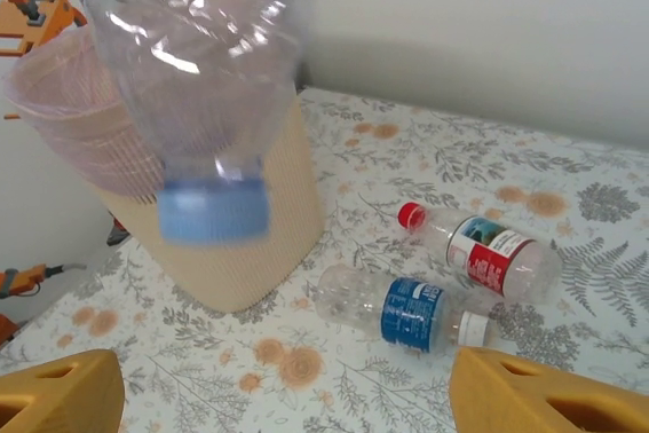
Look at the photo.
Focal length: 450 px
1. Would pulling the blue cap near (212, 212) toward the red label near (483, 253) mean dragging it to the left in the image?
no
2. Wiping the photo from its right edge toward its left edge, which gets reached sooner, the blue label near (408, 315) or the blue cap near (212, 212)?
the blue label
3. From the camera's view, which way should the gripper move to reach the blue label near (408, 315): right or left?
right
4. Moving straight at a fixed speed, which of the blue cap near (212, 212) or the blue label near (408, 315) would take the camera fewer seconds to touch?
the blue cap
5. Would the pink bin near (60, 123) survive a crop that discards the left half of the image?
no
